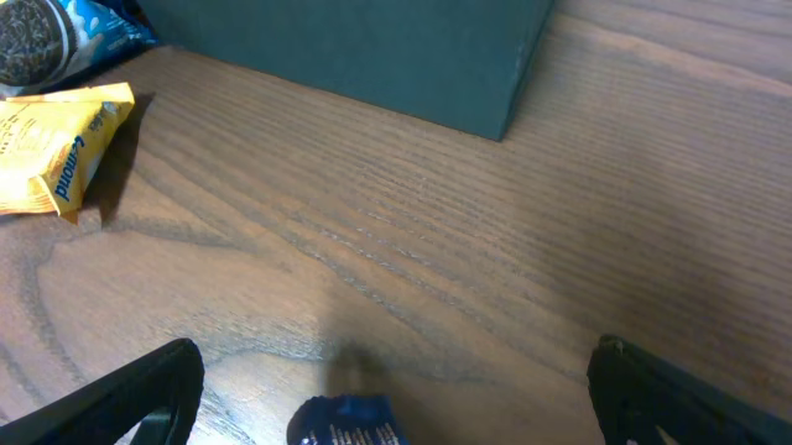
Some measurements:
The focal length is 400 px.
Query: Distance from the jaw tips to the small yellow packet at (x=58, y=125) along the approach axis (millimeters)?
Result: 105mm
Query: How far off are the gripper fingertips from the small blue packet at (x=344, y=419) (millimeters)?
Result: 36mm
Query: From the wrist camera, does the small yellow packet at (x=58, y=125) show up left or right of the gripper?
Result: Left
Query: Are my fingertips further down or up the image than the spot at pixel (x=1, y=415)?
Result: Up
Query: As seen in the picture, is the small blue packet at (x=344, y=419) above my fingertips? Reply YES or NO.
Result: NO
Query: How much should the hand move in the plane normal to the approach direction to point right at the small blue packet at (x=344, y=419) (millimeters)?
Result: 14mm left and 31mm down
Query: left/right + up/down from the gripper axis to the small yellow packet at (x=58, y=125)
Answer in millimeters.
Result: 148mm left and 37mm up
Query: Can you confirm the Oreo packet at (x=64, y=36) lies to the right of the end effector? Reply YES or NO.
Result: NO
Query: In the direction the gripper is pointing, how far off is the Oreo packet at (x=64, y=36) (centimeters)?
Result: 14.9cm
